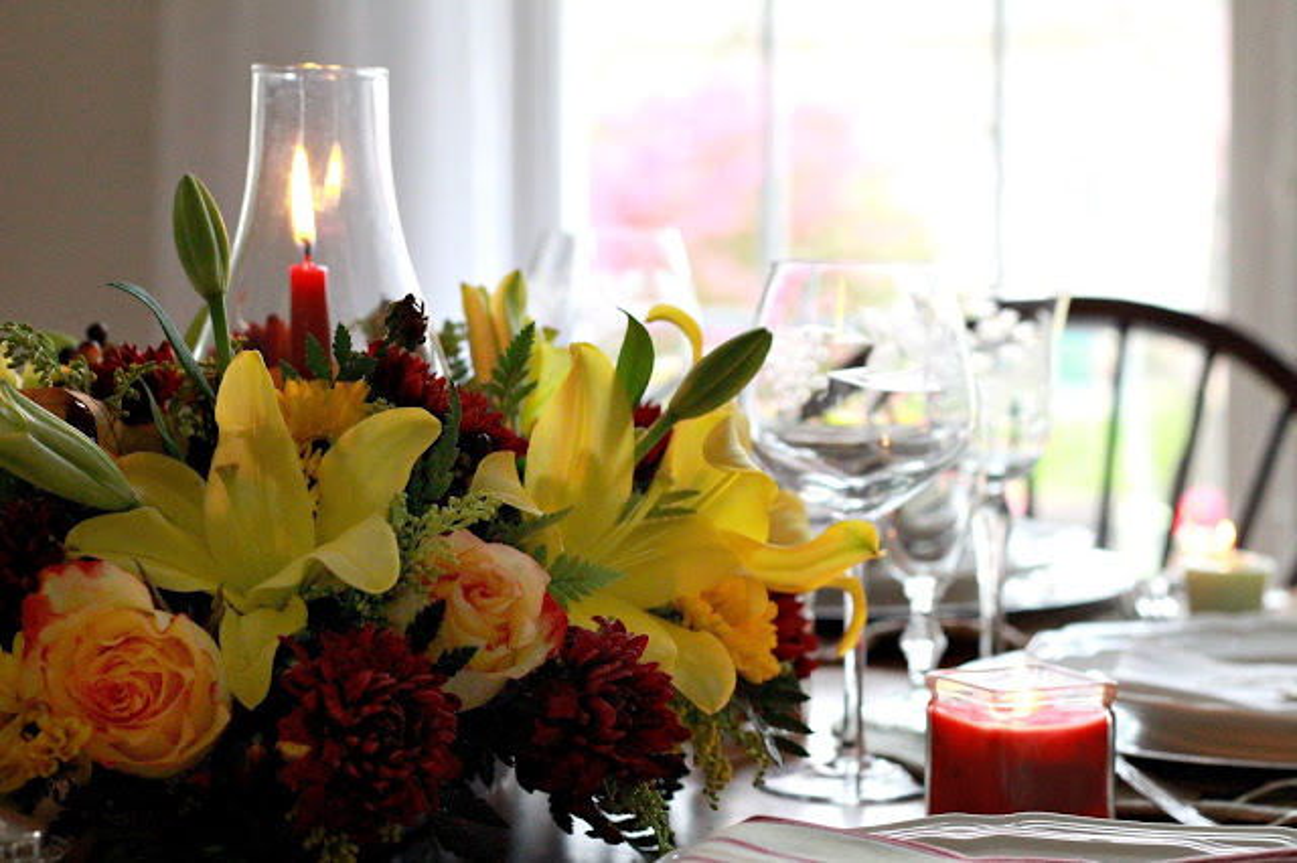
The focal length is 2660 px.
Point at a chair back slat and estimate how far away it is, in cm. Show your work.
Pixel: (1111, 438)
Endpoints: (1101, 547), (1123, 323)
Apparent size = √((1123 − 1101)² + (547 − 323)²) = 225 px
True size ≈ 18.4 cm
Distance = focal length × true size / apparent size = 2660 × 18.4 / 225 = 217.5 cm
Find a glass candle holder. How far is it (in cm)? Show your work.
Pixel: (319, 213)
Endpoints: (302, 367), (327, 67)
Apparent size = √((327 − 302)² + (367 − 67)²) = 301 px
True size ≈ 12.0 cm
Distance = focal length × true size / apparent size = 2660 × 12.0 / 301 = 106.0 cm
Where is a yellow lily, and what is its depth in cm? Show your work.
Pixel: (262, 517)
Endpoints: (71, 554), (440, 428)
Apparent size = √((440 − 71)² + (554 − 428)²) = 390 px
True size ≈ 13.3 cm
Distance = focal length × true size / apparent size = 2660 × 13.3 / 390 = 90.7 cm
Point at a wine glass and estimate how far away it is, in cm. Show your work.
Pixel: (858, 436)
Endpoints: (846, 801), (862, 266)
Apparent size = √((862 − 846)² + (801 − 266)²) = 535 px
True size ≈ 23.1 cm
Distance = focal length × true size / apparent size = 2660 × 23.1 / 535 = 114.9 cm
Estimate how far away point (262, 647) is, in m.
0.878
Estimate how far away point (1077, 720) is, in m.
1.041
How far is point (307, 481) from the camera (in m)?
0.920
